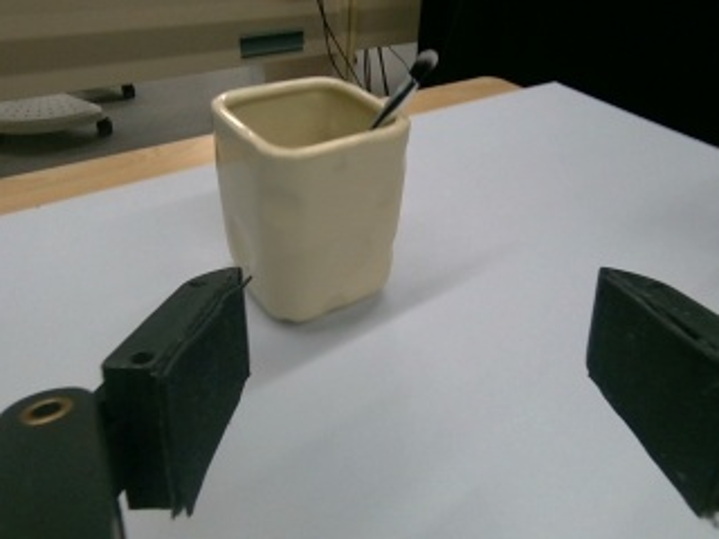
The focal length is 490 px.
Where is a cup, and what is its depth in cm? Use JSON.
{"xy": [311, 171], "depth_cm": 20.7}
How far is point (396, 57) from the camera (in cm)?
192.5
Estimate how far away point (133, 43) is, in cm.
124.6
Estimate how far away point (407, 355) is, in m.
0.261
